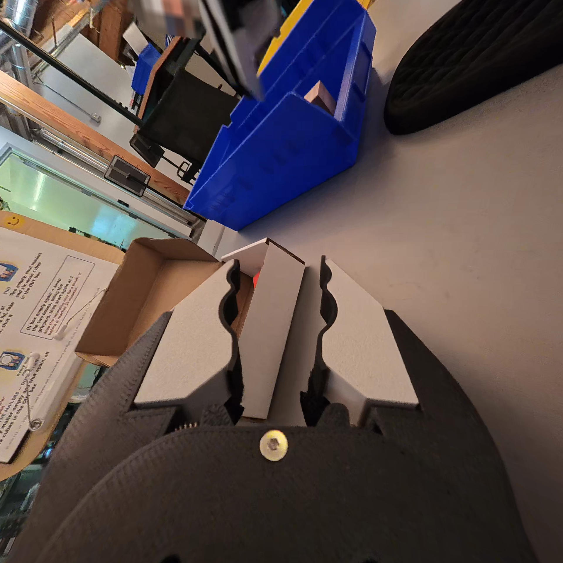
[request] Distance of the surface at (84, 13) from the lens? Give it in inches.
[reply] Roughly 157.5 in
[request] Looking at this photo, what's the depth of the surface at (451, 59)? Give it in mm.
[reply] Roughly 190 mm
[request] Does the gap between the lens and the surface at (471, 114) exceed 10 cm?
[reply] Yes
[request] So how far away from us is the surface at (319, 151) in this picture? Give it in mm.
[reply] Roughly 250 mm
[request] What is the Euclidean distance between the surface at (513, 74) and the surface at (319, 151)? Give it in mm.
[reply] Roughly 147 mm
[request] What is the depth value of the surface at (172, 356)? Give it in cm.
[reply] Roughly 7.5 cm
